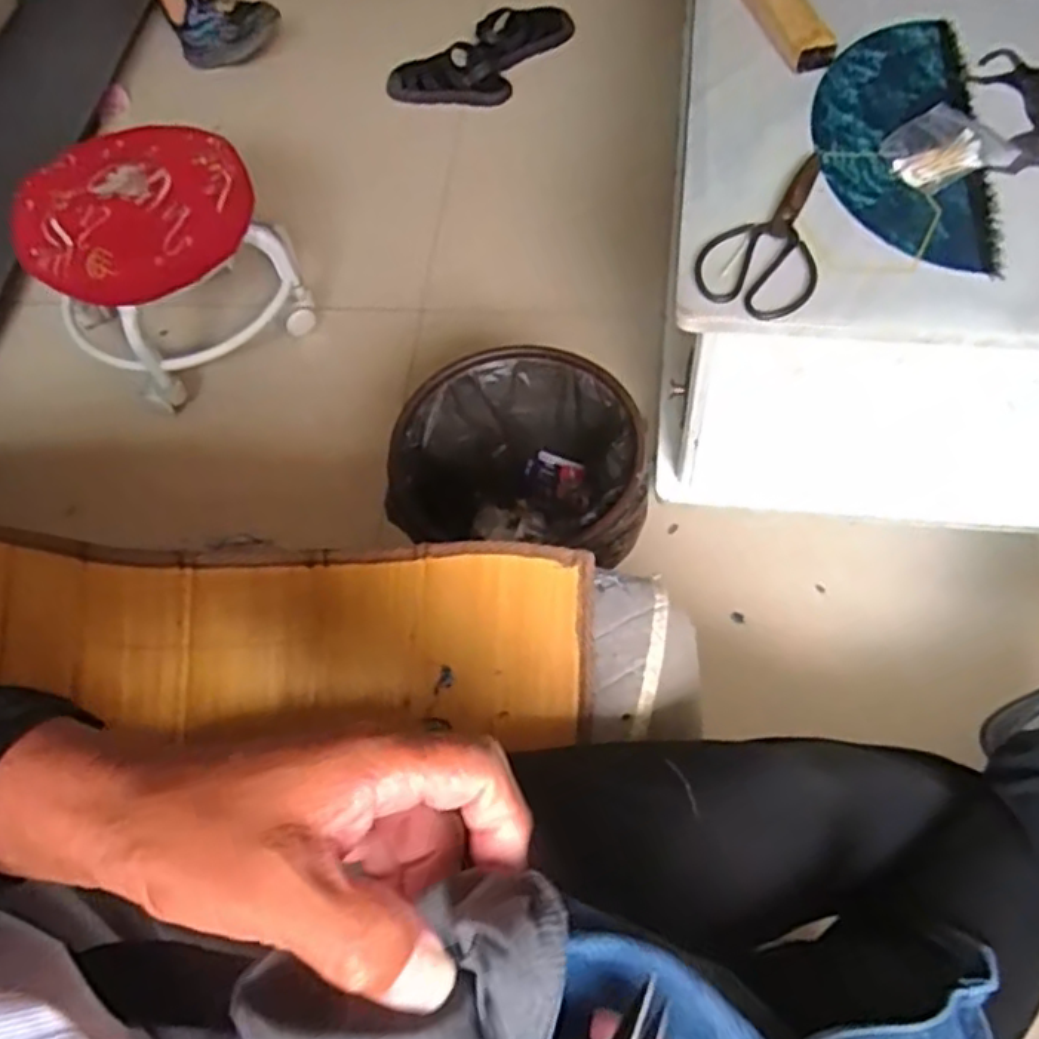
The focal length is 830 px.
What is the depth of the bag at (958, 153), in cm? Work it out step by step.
Edges: (893, 174), (1008, 140)
Real span ≈ 10.9 cm
Span in the image = √((1008 - 893)² + (174 - 140)²) = 120 px
Depth = focal length × real span / span in the image = 830 × 10.9 / 120 = 75.4 cm
